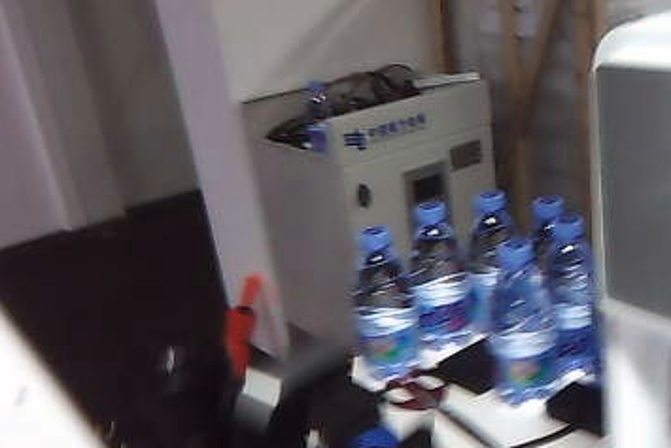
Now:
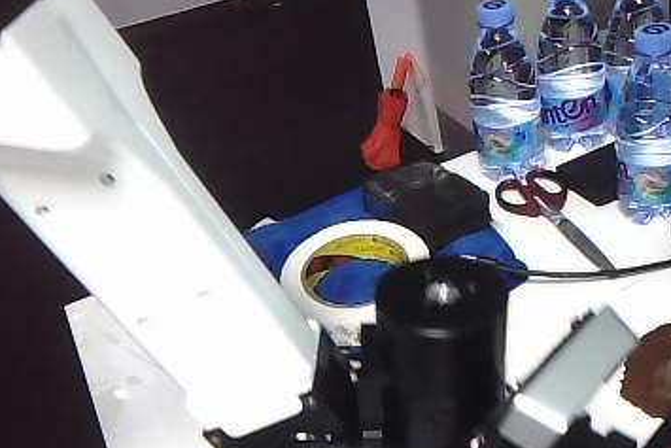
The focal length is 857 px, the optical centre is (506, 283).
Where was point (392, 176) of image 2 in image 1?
hidden
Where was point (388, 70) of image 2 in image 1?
[235, 290]
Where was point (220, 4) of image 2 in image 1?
[51, 237]
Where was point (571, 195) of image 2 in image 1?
[453, 388]
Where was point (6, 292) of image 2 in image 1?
out of view
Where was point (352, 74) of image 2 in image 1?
[192, 296]
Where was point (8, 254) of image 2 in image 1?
out of view
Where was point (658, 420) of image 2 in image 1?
out of view
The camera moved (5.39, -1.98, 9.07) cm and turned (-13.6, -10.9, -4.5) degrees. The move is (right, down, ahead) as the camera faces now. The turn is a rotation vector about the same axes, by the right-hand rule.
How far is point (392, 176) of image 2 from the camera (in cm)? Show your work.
Same point in image 1: hidden, so can't triangulate
Depth: about 75.9 cm
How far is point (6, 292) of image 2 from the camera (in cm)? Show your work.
Same point in image 1: out of view, so can't triangulate
Depth: about 223.9 cm
